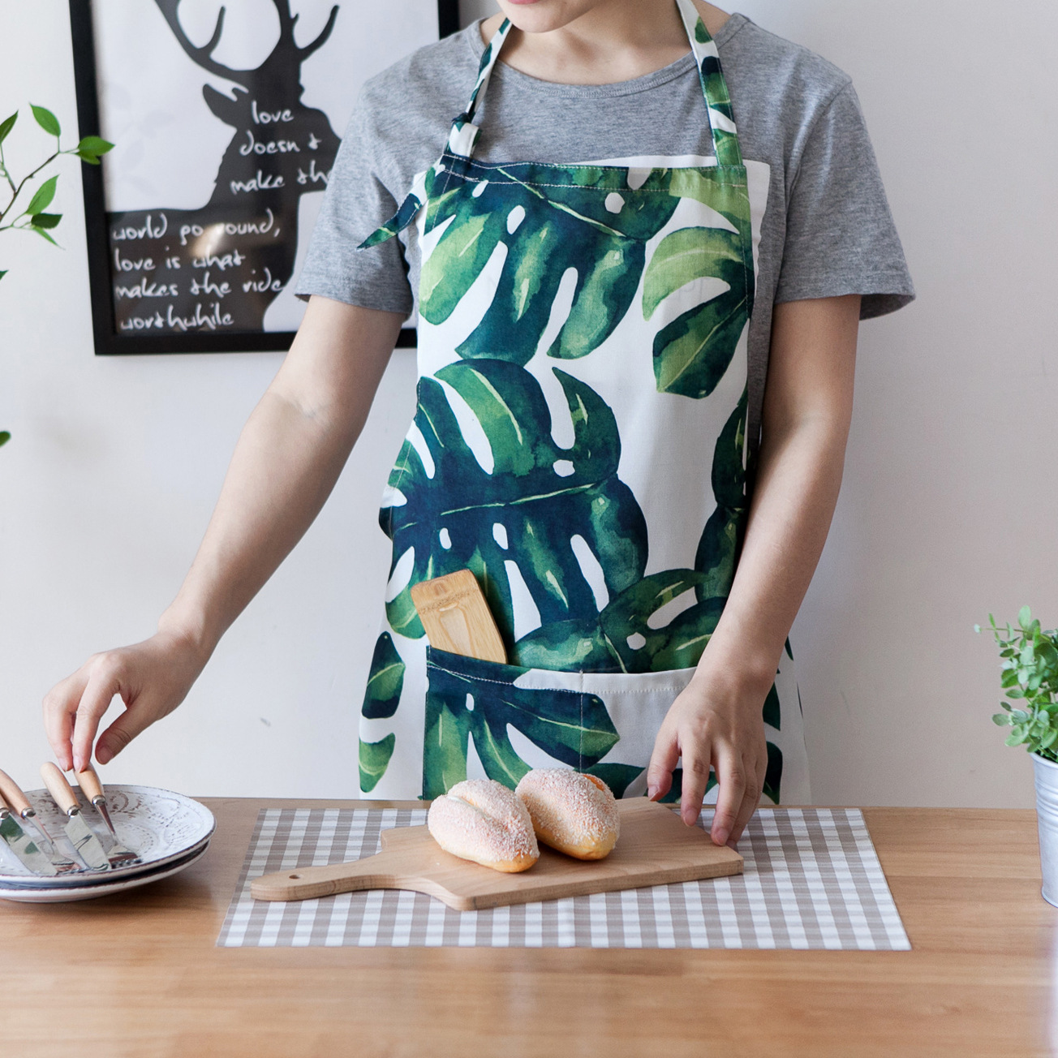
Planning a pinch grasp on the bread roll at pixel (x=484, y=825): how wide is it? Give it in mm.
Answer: roughly 57 millimetres
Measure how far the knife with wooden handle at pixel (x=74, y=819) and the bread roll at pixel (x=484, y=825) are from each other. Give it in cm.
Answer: I'd say 28.9 centimetres.
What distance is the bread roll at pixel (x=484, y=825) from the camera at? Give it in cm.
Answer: Close to 121.1 centimetres.
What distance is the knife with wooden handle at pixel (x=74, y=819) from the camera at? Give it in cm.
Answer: Depth: 121.7 centimetres.
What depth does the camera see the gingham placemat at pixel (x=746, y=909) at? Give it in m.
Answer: Approximately 1.180 metres.
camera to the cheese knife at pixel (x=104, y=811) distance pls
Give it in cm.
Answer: Approximately 125.3 centimetres.
